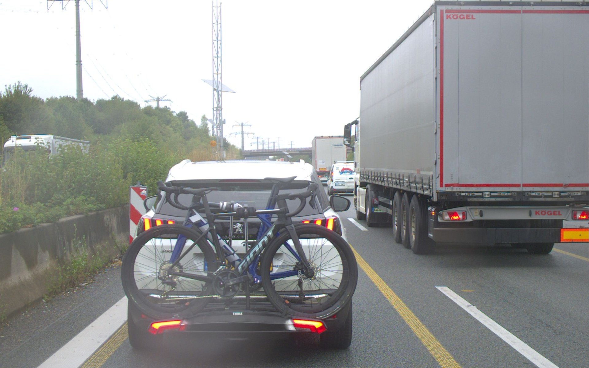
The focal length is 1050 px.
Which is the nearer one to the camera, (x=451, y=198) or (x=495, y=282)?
(x=495, y=282)

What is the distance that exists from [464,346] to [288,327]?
7.70 ft

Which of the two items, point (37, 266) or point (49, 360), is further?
point (37, 266)

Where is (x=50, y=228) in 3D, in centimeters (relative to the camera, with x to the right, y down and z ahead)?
(-289, 57, 1254)

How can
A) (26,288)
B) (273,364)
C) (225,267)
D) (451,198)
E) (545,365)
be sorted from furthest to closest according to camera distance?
(451,198)
(26,288)
(545,365)
(225,267)
(273,364)

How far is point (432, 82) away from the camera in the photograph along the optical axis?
1528 cm

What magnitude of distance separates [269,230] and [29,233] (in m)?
4.97

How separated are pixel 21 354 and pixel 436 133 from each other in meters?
9.09

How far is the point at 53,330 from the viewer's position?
9702 millimetres

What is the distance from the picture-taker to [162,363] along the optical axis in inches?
283

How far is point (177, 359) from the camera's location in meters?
7.27

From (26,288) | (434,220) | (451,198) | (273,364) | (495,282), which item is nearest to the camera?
(273,364)

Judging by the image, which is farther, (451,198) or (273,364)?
(451,198)

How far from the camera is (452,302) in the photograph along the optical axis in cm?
1185

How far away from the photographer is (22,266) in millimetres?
11105

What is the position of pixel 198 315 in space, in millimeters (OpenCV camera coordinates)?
(-640, 915, 7179)

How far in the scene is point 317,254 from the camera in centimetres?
791

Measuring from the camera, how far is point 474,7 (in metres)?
15.0

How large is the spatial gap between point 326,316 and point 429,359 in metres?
1.52

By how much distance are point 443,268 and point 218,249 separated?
9.05 meters

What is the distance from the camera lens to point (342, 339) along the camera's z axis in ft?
23.7

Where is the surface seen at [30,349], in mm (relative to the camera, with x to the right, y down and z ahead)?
(-2183, 1401, 8760)

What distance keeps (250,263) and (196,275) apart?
988 mm
